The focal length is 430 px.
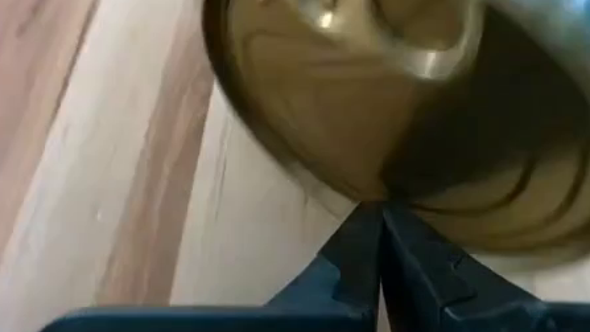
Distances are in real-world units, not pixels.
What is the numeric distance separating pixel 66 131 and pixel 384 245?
102 mm

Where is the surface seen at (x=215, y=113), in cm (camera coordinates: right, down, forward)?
(-2.4, -1.7, 13.6)

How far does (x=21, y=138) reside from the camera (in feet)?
0.436

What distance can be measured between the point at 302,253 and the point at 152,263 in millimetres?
40

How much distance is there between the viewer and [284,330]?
0.036 meters

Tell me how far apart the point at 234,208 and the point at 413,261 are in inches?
2.54

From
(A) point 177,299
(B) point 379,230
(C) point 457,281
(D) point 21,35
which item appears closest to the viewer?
(C) point 457,281

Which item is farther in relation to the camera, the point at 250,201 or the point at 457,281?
the point at 250,201

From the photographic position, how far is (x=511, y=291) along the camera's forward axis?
0.194 ft

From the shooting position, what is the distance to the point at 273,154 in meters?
0.126

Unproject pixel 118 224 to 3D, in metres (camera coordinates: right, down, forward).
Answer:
(-0.047, 0.016, 0.123)

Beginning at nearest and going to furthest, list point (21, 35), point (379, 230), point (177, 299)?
point (379, 230) < point (177, 299) < point (21, 35)

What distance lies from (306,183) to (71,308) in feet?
0.220

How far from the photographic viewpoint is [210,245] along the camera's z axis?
4.72 inches

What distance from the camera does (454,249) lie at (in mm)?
74

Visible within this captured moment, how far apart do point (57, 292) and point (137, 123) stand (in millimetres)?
50

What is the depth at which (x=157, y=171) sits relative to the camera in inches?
5.06

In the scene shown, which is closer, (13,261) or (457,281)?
(457,281)

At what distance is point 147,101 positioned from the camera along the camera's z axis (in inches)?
5.42

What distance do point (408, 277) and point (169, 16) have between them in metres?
0.122

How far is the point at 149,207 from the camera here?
12.4cm

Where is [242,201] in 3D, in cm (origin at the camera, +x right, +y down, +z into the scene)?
(-1.5, 1.0, 12.5)

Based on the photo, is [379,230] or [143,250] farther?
[143,250]
